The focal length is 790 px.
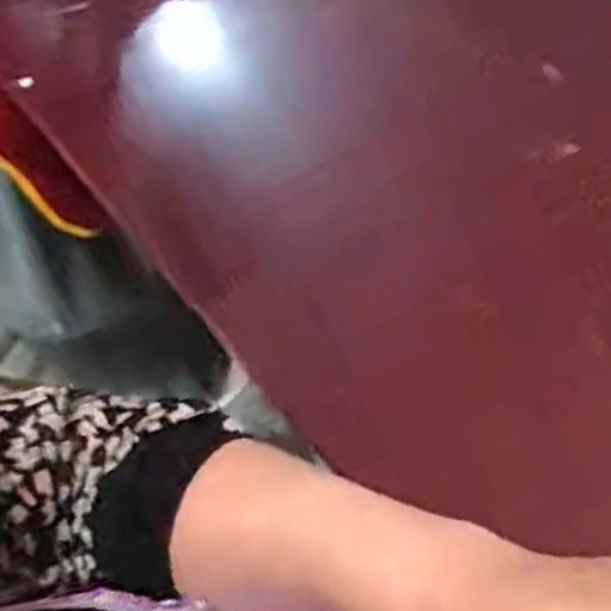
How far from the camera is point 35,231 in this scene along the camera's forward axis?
88.6 cm

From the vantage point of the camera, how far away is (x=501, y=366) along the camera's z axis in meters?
0.770

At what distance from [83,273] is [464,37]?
0.528 metres

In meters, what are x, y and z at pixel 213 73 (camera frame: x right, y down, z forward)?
(-0.069, -0.187, 0.652)

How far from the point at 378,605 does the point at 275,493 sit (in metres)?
0.065

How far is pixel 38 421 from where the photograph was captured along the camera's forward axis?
347mm

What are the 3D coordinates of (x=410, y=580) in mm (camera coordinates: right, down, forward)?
(36, 90, 261)

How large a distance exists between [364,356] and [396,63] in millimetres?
328

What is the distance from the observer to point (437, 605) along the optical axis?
25.1cm

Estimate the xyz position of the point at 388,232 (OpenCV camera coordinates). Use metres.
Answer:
(0.087, -0.074, 0.791)

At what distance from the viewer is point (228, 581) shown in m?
0.288

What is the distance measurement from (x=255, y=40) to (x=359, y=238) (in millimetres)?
234

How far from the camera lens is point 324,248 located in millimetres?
810

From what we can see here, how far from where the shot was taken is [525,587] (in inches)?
9.39

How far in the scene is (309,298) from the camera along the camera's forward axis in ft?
2.777

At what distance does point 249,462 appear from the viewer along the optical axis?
1.070 ft
